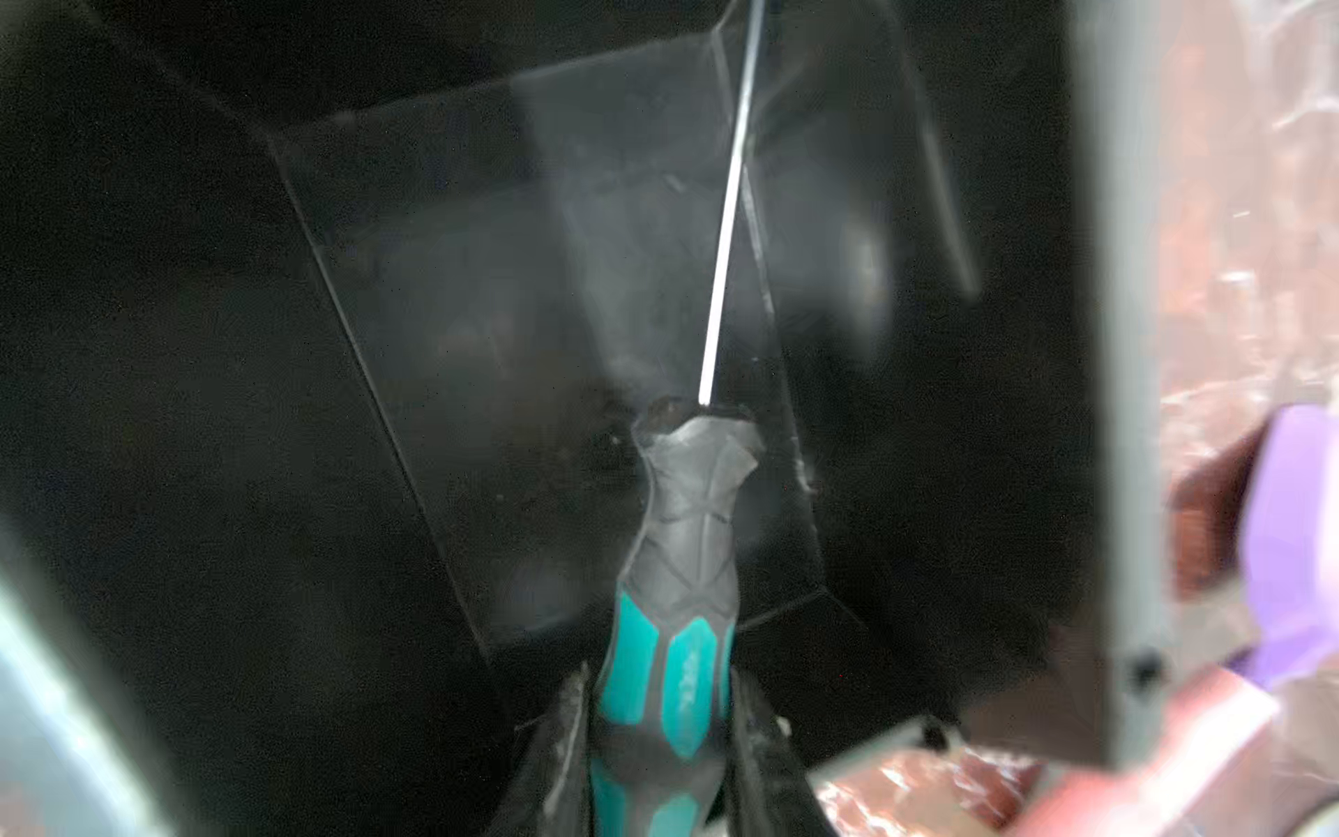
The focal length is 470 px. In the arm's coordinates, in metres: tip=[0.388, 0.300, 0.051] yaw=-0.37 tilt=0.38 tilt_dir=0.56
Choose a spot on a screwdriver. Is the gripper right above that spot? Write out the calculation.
Screwdriver: at (662, 687)
Going straight down, the gripper lands at: (649, 688)
Gap right in the picture ≈ -0.002 m
Gap up in the picture ≈ 0.013 m
Picture right, in the arm's axes = (cos(yaw), sin(yaw)) = (cos(-0.37), sin(-0.37)) = (0.932, -0.362)
Picture up, in the arm's axes = (-sin(yaw), cos(yaw)) = (0.362, 0.932)
Move = gap right * picture right + gap up * picture up = -0.002 * (0.932, -0.362) + 0.013 * (0.362, 0.932) = (0.003, 0.013) m
Target = tip + move = (0.388, 0.300) + (0.003, 0.013) = (0.391, 0.313) m
Length of the move = sqrt(0.003^2 + 0.013^2) = 0.013 m
Lined up (within 0.02 m)? 0.013 < 0.02, so yes
